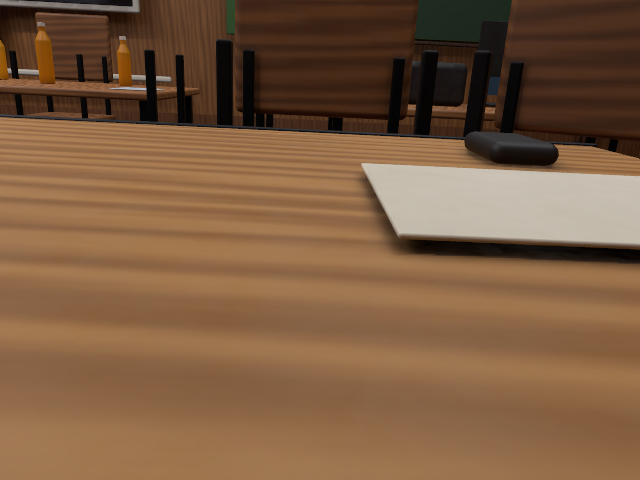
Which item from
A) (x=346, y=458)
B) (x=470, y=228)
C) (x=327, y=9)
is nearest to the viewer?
(x=346, y=458)

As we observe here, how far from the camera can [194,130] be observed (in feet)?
2.758

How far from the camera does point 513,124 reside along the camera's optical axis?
4.127ft

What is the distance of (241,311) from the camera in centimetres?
21.2

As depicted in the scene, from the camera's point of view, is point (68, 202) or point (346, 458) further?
point (68, 202)

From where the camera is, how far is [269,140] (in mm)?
763

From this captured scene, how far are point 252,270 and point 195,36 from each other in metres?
4.779

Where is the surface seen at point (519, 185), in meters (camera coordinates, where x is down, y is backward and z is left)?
(-0.049, -0.450, -0.179)

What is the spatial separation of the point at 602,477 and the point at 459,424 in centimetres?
3.8

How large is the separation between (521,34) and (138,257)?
1.217m

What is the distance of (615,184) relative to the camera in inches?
18.87

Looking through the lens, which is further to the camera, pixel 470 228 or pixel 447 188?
pixel 447 188

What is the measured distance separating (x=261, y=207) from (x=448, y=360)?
226 mm

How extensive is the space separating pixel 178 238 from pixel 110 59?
3.597 m

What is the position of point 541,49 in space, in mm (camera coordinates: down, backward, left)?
(-454, -1196, -528)

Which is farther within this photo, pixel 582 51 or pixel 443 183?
pixel 582 51

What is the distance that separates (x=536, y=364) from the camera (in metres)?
0.183

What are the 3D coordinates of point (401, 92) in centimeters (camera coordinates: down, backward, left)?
(-39.8, -135.4, -22.0)

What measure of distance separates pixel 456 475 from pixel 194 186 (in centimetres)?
35.5

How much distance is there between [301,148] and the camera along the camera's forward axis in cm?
69.7

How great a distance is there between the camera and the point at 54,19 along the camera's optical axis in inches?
130.59

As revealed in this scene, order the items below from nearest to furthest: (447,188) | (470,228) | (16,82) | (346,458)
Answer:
(346,458) → (470,228) → (447,188) → (16,82)

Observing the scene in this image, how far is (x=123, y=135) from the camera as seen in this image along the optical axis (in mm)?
735
